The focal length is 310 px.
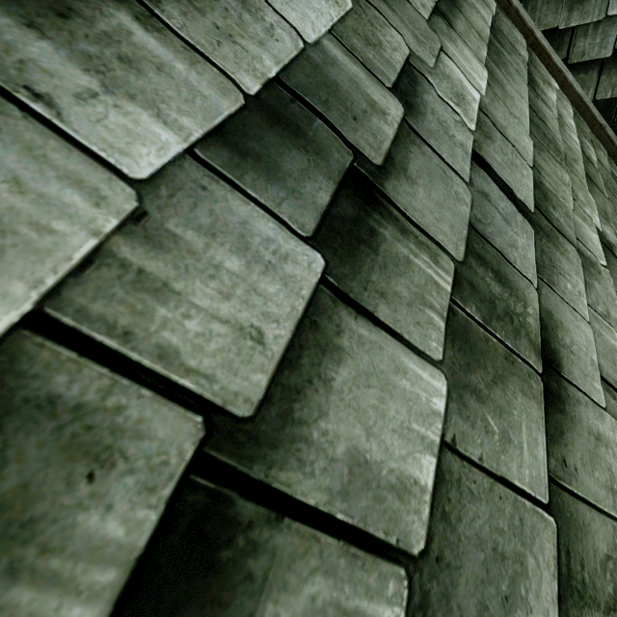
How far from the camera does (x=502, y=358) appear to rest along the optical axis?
166 centimetres

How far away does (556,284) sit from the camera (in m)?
2.40

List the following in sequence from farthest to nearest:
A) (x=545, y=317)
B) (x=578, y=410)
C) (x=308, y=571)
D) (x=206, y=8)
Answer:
(x=545, y=317), (x=578, y=410), (x=206, y=8), (x=308, y=571)

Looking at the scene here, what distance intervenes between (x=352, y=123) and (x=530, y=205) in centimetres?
199

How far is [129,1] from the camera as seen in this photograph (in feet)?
3.70

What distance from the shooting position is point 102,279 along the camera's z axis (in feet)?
2.63

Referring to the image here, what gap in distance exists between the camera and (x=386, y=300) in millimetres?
1327

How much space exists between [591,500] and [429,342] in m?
1.36

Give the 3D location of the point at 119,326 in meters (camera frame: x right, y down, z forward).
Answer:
(-0.48, 0.05, 0.78)

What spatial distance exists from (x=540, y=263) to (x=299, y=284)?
7.37 ft

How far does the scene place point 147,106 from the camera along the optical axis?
3.35 feet

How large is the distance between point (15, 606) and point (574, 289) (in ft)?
11.3

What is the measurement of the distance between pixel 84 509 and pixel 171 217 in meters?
0.76

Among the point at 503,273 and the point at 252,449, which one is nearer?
the point at 252,449

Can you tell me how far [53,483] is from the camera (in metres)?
0.63

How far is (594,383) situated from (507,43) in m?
4.75

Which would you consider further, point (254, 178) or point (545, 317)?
point (545, 317)

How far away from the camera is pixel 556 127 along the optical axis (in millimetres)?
4184

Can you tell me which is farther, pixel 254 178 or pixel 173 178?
pixel 254 178

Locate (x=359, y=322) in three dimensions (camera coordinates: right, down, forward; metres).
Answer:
(0.20, 0.05, 1.21)

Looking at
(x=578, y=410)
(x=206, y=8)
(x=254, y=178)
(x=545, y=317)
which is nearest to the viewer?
(x=254, y=178)

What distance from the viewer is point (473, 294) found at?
1.72 meters

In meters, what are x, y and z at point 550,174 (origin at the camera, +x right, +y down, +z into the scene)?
(2.60, -1.43, 3.31)
